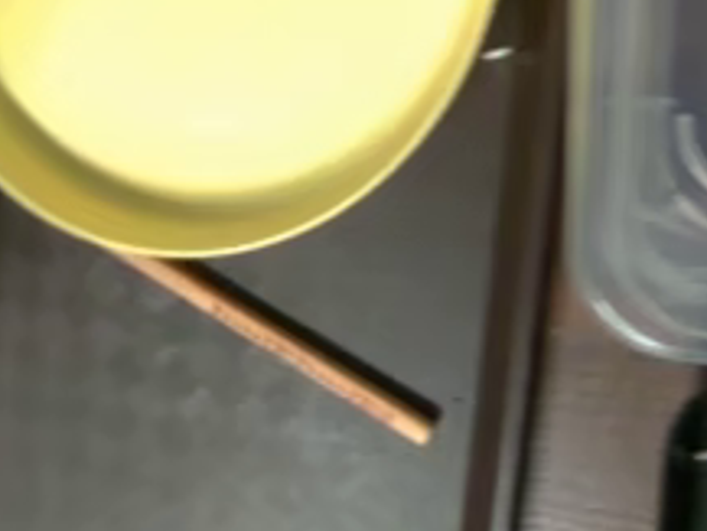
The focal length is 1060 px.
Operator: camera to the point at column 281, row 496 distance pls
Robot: 322 mm
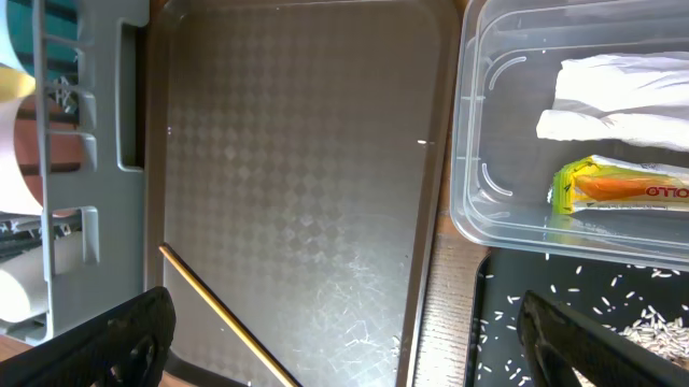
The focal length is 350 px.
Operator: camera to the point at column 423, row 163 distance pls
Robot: 283 mm
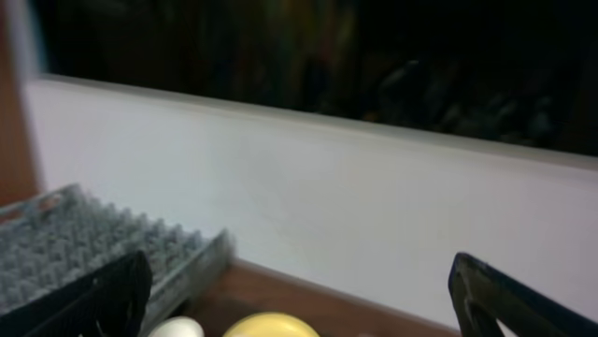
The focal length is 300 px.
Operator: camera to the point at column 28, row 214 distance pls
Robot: 729 mm
